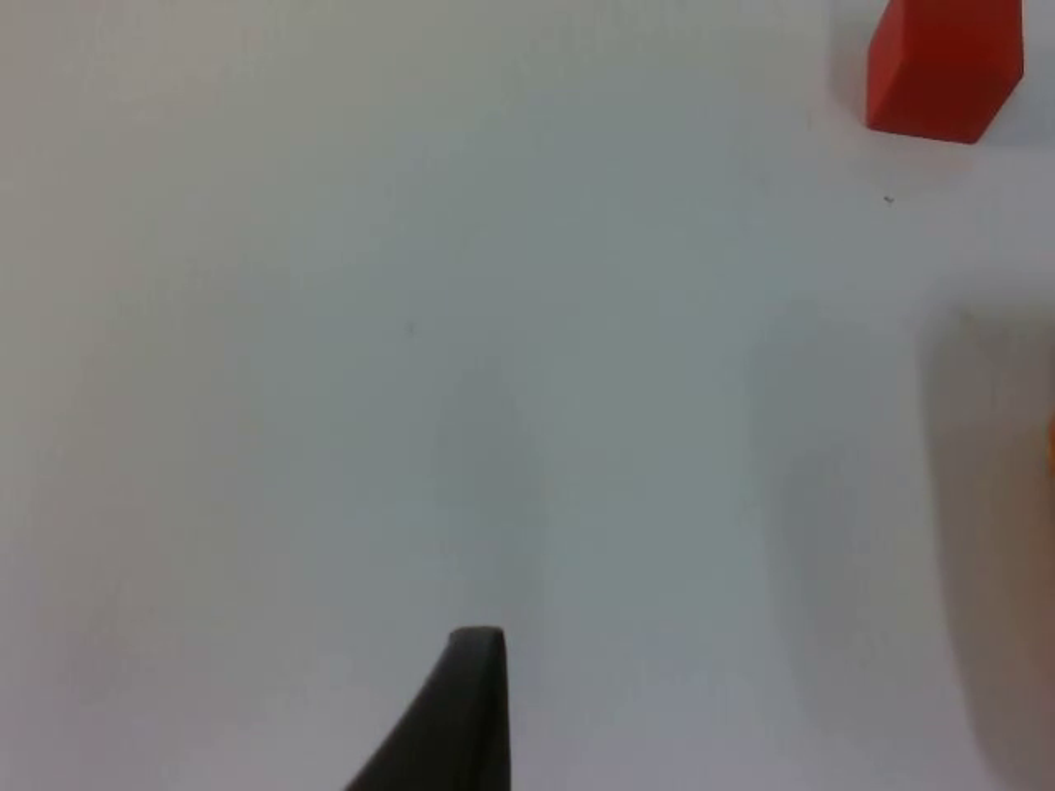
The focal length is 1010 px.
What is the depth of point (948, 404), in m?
0.407
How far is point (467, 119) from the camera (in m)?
0.455
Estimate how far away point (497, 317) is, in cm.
41.8
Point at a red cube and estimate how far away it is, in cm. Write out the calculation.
Pixel: (943, 66)
Edges: (867, 72), (1022, 72)
Apparent size = 1022 - 867 = 155 px
Physical size ~ 6.8 cm
Distance from the camera = focal length * physical size / apparent size = 1010 * 6.8 / 155 = 44.3 cm
